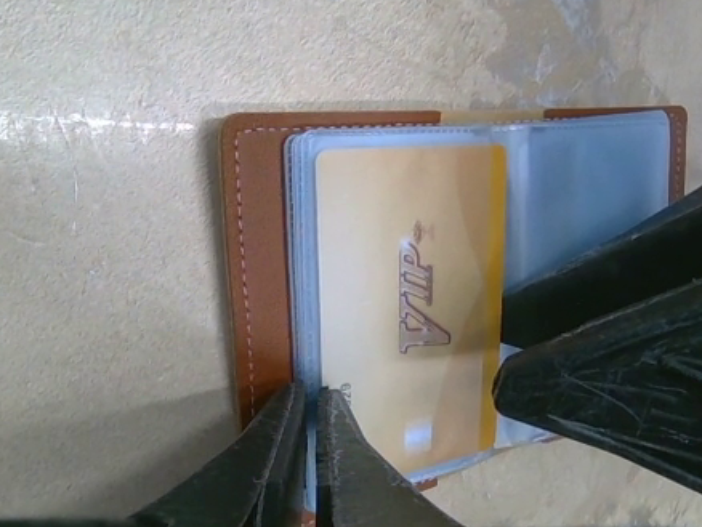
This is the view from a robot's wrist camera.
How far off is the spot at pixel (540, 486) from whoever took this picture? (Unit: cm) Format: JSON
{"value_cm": 21.1}
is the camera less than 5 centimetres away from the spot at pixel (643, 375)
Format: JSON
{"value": false}
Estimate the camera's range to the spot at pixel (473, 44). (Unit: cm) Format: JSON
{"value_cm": 17.4}
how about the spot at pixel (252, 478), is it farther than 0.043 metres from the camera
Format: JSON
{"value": true}
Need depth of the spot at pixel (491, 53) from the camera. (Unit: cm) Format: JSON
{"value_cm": 17.8}
